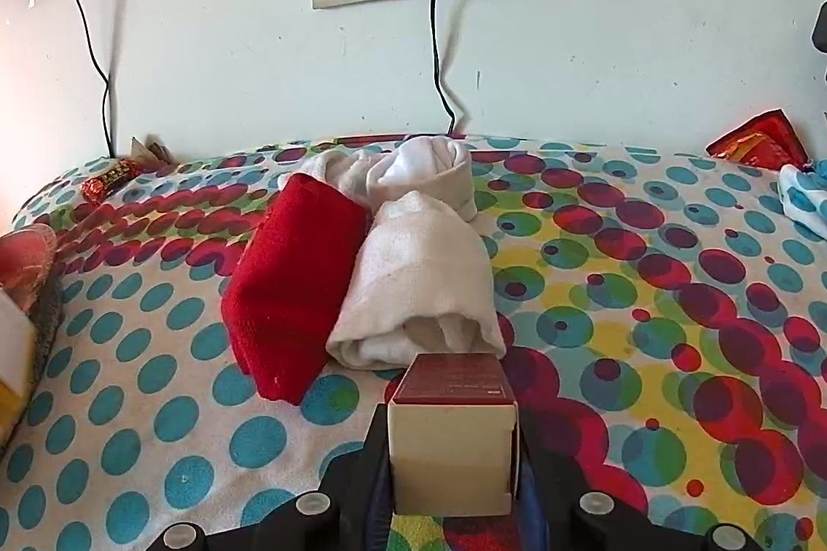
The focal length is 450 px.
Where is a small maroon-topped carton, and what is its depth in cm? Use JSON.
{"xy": [454, 403], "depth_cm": 9.5}
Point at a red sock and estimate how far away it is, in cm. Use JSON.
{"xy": [292, 275], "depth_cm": 16.8}
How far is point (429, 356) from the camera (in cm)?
13.7
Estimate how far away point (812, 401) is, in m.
0.143
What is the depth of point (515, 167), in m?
0.291
